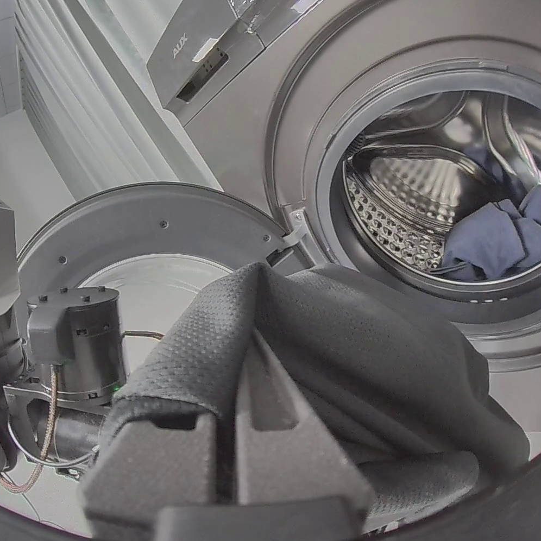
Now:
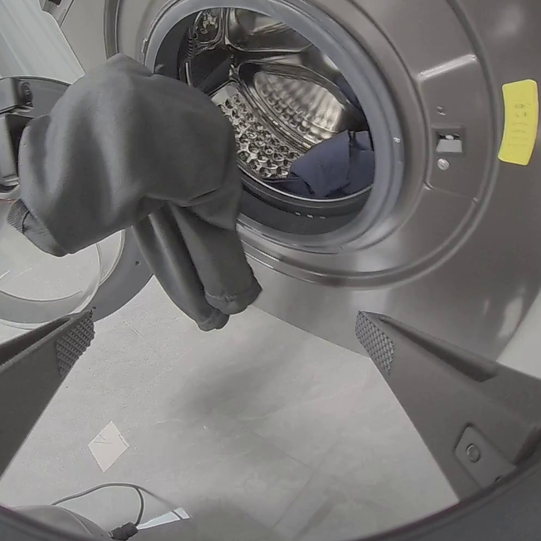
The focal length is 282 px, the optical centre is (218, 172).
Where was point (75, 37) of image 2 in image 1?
[208, 140]
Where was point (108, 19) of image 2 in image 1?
[270, 114]
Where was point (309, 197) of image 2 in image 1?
[488, 281]
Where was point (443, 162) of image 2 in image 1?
out of view
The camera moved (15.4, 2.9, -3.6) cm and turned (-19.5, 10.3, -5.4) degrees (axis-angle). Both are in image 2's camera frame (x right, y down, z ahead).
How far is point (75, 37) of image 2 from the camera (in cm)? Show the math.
Match in image 1: (208, 140)
Lens distortion: too large to triangulate
Estimated depth ≈ 39.5 cm
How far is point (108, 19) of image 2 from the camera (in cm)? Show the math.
Match in image 1: (270, 114)
Lens distortion: too large to triangulate
Estimated depth ≈ 31.4 cm
